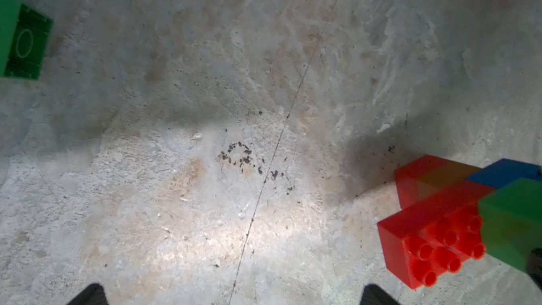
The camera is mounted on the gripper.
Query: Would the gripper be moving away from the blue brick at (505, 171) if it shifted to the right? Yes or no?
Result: No
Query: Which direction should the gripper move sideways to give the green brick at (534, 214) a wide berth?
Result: Left
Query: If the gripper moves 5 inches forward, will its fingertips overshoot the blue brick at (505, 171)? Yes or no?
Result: Yes
